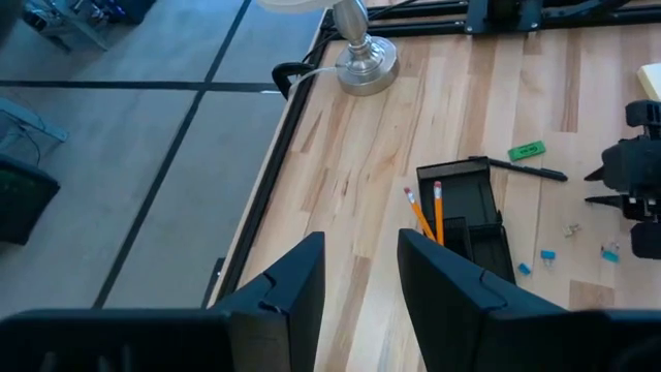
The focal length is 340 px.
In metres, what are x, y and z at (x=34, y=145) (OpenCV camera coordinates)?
(-2.210, -0.327, 2.454)

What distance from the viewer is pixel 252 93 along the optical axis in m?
1.99

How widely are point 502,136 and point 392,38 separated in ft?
1.06

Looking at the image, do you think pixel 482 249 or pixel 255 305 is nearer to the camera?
pixel 255 305

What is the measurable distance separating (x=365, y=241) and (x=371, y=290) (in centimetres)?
7.9

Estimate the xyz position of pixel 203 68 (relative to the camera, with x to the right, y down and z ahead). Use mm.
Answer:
(-868, -814, 2248)

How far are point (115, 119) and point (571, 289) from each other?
273.9 centimetres

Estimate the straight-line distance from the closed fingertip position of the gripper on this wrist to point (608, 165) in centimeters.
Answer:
38.1

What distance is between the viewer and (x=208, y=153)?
190.8 cm

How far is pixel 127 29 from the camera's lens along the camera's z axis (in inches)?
111.60

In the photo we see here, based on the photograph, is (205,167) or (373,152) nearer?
(373,152)

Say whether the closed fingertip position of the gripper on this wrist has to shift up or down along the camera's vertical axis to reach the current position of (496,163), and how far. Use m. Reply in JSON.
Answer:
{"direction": "up", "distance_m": 0.059}

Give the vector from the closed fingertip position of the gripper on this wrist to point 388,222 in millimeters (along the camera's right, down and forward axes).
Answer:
(81, 35, 436)

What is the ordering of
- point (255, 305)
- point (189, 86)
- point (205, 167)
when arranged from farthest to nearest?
1. point (189, 86)
2. point (205, 167)
3. point (255, 305)

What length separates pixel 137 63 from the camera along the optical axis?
8.375ft

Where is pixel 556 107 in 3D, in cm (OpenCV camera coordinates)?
(35.9, -13.0, 53.2)

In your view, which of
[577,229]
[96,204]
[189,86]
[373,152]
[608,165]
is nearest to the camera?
[608,165]

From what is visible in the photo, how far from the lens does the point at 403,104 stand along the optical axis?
63.1cm

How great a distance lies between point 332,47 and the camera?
747 millimetres

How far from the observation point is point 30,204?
2.13 meters

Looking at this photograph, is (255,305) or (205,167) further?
(205,167)

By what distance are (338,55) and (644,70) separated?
525 mm

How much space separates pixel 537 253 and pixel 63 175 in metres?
2.82

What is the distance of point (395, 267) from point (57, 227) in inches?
94.75

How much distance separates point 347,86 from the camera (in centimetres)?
66.9

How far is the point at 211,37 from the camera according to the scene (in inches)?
93.56

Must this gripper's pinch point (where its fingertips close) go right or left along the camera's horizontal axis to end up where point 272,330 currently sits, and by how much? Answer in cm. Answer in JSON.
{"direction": "left", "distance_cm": 1.9}
